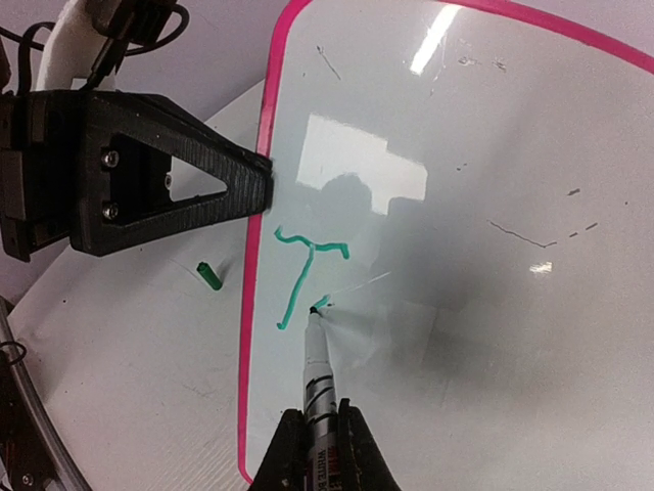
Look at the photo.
(1) From the surface at column 550, row 98, how far is the cap at pixel column 209, row 274?
Solution: about 31.3 centimetres
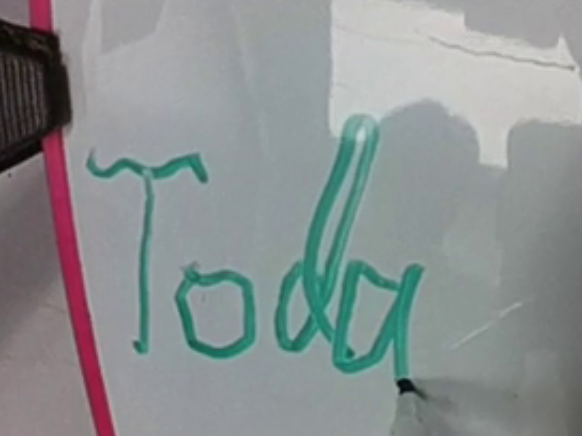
(2) From the surface at column 140, row 302, how far is the surface at column 283, row 225?
Solution: about 4.2 centimetres
